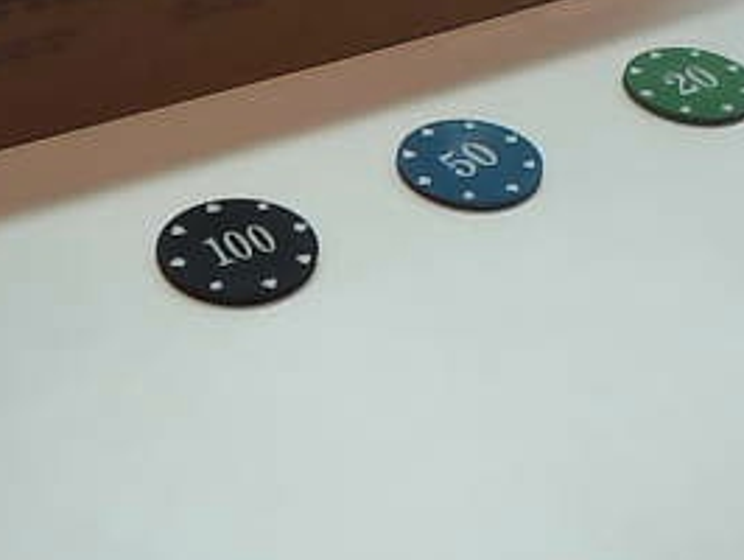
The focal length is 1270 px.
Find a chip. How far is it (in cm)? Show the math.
Location: (239, 253)
Opposite edges: (158, 252), (317, 252)
Size in the image = 317 - 158 = 159 px
Real size ≈ 3.8 cm
Depth = focal length * real size / size in the image = 1270 * 3.8 / 159 = 30.4 cm
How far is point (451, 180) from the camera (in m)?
0.327
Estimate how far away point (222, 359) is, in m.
0.276
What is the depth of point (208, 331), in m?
0.282
